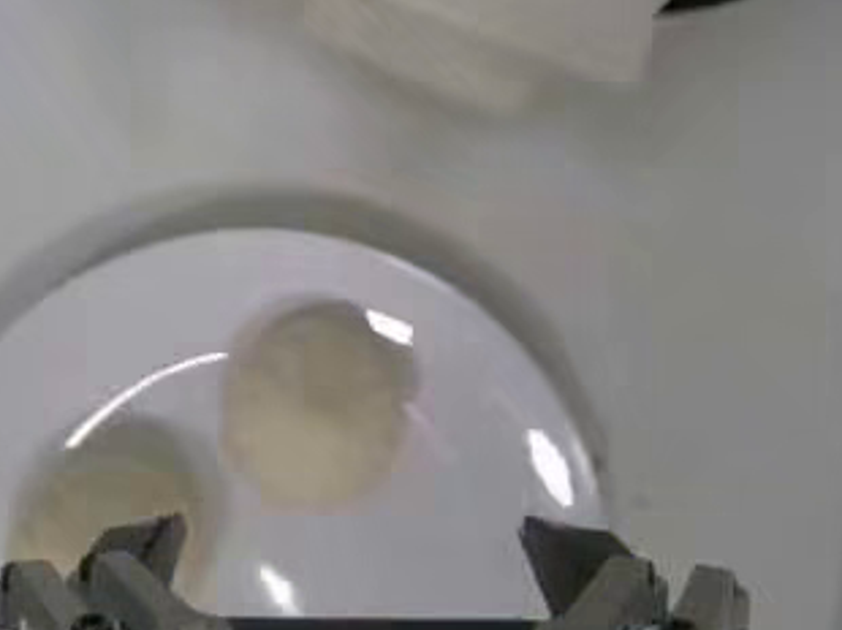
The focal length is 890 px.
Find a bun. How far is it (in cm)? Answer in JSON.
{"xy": [316, 397], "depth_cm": 39.8}
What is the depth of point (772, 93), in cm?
45.8
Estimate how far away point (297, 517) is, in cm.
39.9
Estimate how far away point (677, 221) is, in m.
0.444
